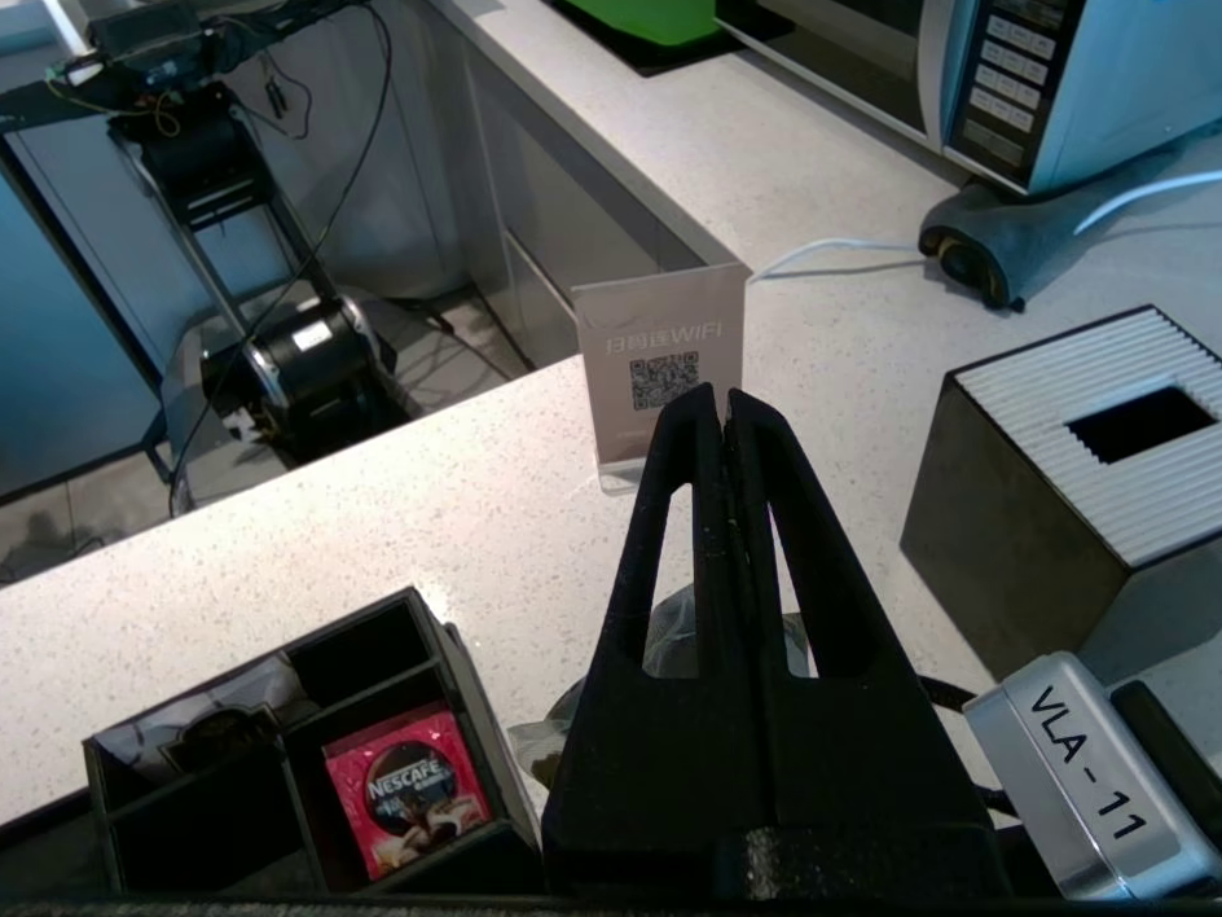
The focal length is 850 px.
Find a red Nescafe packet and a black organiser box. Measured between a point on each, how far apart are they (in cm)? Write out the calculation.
Red Nescafe packet: pixel (403, 772), depth: about 40.4 cm
Black organiser box: pixel (236, 830), depth: about 40.1 cm
Difference in the image plane: about 8.5 cm
Depth difference = 40.4 - 40.1 = 0.3 cm
Total distance = sqrt(difference in the image plane^2 + depth difference^2) = sqrt(8.5^2 + 0.3^2) = 8.5 cm
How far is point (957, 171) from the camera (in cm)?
80.4
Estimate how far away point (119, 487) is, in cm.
173.6
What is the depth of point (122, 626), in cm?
53.4
